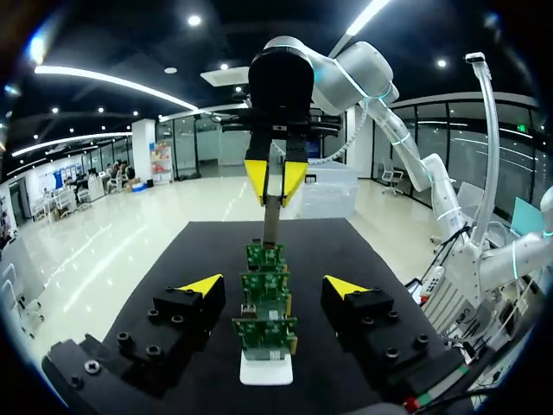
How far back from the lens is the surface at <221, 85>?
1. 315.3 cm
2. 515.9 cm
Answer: 1. 315.3 cm
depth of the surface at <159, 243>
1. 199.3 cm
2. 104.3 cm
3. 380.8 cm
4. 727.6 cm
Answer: 1. 199.3 cm
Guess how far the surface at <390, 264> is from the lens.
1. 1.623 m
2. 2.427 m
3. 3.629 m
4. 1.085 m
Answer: 1. 1.623 m
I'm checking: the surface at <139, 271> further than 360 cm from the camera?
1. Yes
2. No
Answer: 2. No
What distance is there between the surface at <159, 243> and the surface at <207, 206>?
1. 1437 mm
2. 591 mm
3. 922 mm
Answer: 1. 1437 mm
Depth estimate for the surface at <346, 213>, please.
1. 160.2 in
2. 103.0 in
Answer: 2. 103.0 in
